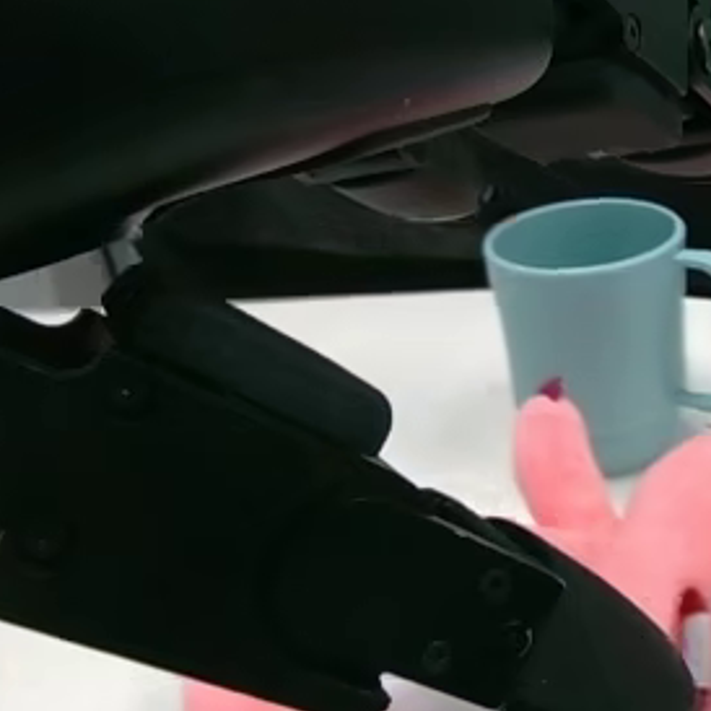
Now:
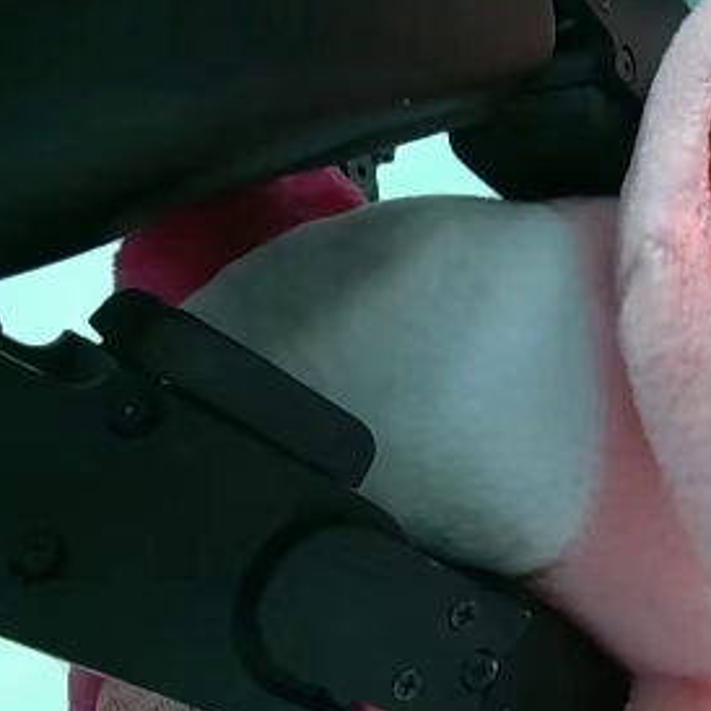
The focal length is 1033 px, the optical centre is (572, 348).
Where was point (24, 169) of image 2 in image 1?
on the gripper
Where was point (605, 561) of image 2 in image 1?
out of view
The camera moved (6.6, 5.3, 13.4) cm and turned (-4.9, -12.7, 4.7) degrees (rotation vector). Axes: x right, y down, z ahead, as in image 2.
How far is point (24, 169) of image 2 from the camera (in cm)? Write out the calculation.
Match in image 1: it moves with the camera, so can't triangulate
Depth ≈ 6.2 cm
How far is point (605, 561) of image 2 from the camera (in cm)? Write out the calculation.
Match in image 1: out of view, so can't triangulate
Depth ≈ 9.9 cm
